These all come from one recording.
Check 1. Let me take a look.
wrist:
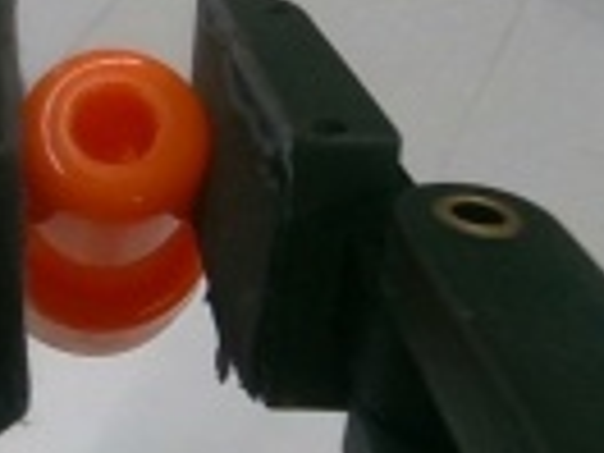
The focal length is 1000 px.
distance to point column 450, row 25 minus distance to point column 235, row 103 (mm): 191
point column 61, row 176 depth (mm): 98
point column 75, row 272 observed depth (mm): 106
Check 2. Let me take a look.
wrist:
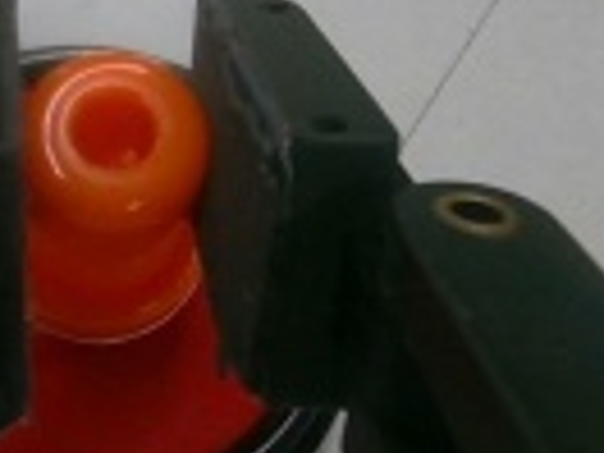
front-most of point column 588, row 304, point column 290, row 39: point column 588, row 304
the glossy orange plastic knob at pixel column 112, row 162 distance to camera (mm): 98
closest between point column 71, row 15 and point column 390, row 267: point column 390, row 267
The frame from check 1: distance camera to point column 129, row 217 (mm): 100
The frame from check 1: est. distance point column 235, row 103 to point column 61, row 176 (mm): 19
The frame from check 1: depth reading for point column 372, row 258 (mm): 88
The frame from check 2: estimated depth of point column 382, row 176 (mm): 82
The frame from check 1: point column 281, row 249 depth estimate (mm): 87
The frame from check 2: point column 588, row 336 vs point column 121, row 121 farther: point column 121, row 121
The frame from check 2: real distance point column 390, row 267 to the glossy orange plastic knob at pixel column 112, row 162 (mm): 33
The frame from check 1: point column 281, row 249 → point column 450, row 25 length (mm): 213
